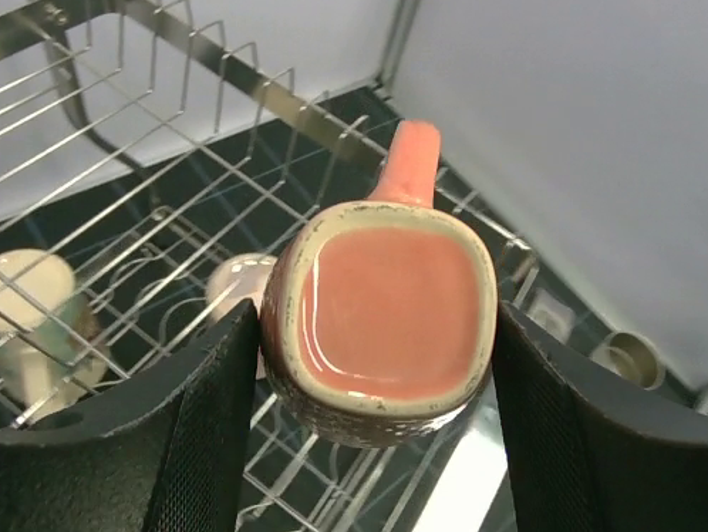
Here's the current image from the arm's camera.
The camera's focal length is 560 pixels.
Question: Need the farther of point (x=593, y=310) and point (x=205, y=480) from the camera.
Answer: Point (x=593, y=310)

Question: In this photo, does point (x=141, y=464) lie less than 20 cm from the point the shot was taken from?
Answer: Yes

Question: Tell me how far into the scene point (x=39, y=330) sits, measured from the camera.
Answer: 44.1 cm

Question: For this image, determine the depth of point (x=255, y=434).
Answer: 56.4 cm

Question: Along the viewing direction, how far away is point (x=518, y=133)?
Answer: 83.9 cm

